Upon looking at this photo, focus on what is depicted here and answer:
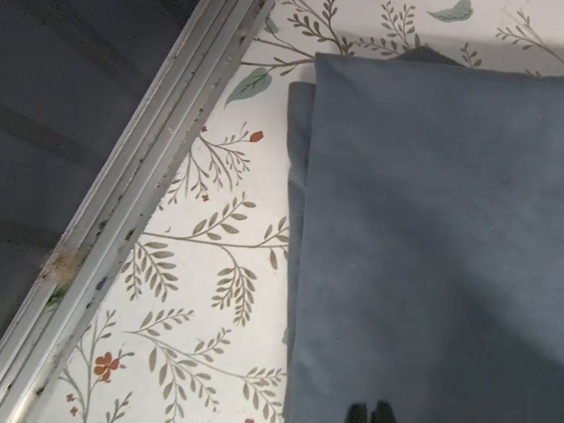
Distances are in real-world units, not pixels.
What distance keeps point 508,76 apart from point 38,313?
32.7 cm

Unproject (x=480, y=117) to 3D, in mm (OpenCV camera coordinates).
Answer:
(103, -46, 193)

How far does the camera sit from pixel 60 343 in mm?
296

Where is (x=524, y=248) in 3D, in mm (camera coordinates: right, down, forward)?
(118, 17, 179)

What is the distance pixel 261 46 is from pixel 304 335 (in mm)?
166

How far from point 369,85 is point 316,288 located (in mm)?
102

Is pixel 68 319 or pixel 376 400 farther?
pixel 68 319

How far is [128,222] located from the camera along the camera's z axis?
0.299 m

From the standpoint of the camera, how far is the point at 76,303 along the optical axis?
0.300 meters

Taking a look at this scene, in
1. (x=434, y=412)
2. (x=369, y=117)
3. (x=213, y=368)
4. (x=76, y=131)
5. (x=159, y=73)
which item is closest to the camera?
(x=434, y=412)

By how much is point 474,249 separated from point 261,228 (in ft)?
0.386

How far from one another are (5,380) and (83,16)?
22.2 centimetres

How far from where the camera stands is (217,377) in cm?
23.2

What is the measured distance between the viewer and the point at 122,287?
254 millimetres

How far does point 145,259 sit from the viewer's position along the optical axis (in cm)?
25.4

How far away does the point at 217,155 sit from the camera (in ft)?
0.834

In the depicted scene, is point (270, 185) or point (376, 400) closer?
point (376, 400)

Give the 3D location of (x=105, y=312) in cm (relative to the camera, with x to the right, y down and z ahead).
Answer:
(-9.3, 5.1, 25.3)

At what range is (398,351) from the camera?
0.607 feet

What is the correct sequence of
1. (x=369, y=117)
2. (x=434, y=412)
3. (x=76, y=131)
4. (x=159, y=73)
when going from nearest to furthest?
(x=434, y=412) < (x=369, y=117) < (x=76, y=131) < (x=159, y=73)

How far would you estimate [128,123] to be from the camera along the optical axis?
0.329 metres

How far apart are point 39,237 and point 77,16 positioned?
136mm

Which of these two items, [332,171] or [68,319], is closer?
[332,171]
